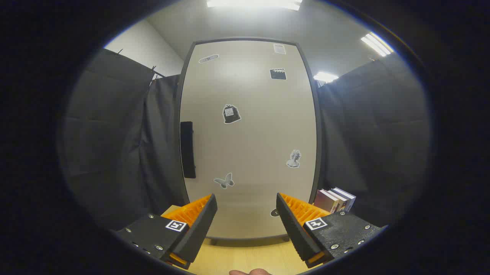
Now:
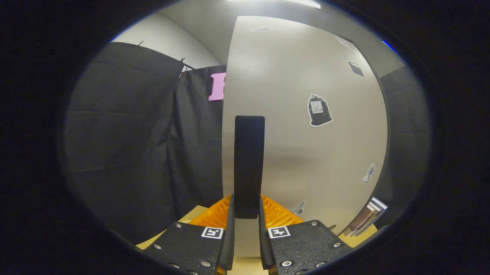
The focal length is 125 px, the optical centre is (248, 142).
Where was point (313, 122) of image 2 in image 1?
[226, 121]
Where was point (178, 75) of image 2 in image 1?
[148, 83]
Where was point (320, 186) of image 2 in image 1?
[237, 164]
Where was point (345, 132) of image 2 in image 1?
[253, 126]
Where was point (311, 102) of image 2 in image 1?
[225, 109]
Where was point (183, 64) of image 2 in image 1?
[154, 72]
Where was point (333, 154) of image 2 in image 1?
[243, 141]
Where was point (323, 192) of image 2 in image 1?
[242, 169]
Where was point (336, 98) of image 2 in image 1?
[245, 103]
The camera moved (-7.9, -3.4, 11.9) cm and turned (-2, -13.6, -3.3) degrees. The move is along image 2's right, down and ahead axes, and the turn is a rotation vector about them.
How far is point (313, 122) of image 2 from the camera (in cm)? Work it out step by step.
Match in image 1: (226, 121)
Lens distortion: too large to triangulate
Depth by eye ≈ 16.7 cm
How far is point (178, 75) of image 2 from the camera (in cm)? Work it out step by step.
Match in image 1: (148, 83)
Lens distortion: too large to triangulate
Depth by eye ≈ 95.3 cm
